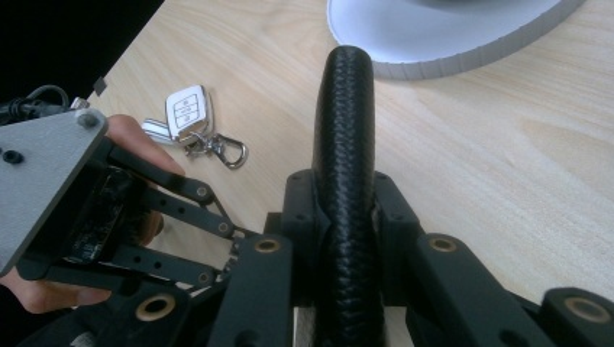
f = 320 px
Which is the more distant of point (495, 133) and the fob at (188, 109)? the fob at (188, 109)
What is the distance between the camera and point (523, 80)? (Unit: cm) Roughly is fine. 16 centimeters
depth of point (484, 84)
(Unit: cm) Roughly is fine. 17 centimeters
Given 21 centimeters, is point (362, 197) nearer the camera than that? yes
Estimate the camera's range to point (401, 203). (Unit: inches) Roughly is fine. 3 inches
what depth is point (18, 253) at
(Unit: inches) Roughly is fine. 5 inches
